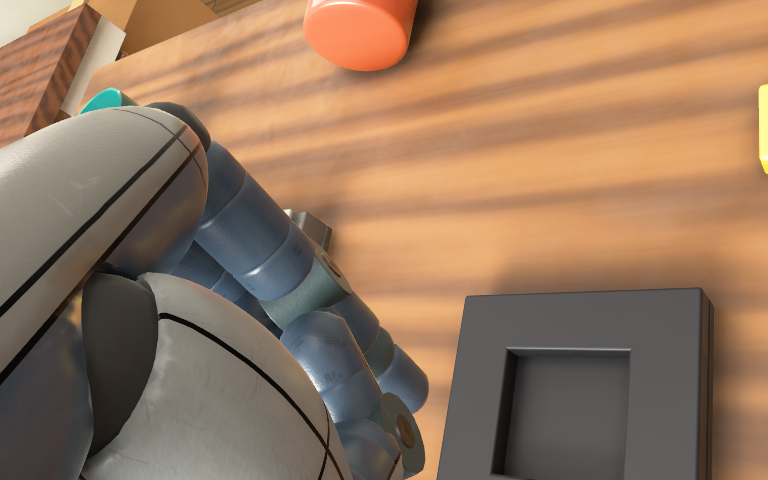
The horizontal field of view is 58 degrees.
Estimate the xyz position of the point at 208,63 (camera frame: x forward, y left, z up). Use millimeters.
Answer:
(838, 212, 213)

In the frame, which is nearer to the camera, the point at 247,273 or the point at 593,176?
the point at 247,273

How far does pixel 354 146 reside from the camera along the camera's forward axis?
609mm

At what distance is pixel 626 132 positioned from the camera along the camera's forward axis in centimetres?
45.3

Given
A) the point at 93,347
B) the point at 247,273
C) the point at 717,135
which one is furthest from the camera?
the point at 717,135

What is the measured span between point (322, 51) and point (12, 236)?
0.57m

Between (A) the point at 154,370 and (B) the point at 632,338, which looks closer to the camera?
(A) the point at 154,370

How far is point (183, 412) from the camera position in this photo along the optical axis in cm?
7.9

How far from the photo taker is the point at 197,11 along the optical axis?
2.17 m

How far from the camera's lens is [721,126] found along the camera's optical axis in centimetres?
41.6

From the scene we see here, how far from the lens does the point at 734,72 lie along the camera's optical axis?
16.76 inches

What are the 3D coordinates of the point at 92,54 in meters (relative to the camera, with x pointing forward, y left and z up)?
(1.813, 0.762, 0.485)

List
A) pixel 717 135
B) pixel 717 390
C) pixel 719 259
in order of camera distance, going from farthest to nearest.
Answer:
1. pixel 717 135
2. pixel 719 259
3. pixel 717 390

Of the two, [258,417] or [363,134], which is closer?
[258,417]

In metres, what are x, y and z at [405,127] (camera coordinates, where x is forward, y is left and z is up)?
(0.581, -0.018, 0.094)

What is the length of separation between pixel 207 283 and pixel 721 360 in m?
0.30

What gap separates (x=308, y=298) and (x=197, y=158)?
4.3 cm

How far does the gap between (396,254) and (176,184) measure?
16.63 inches

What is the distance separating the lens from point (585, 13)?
20.38 inches

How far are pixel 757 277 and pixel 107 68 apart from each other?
92.8 cm

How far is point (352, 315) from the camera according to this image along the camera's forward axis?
6.00 inches

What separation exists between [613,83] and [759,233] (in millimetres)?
151

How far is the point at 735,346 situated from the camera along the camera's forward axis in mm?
359
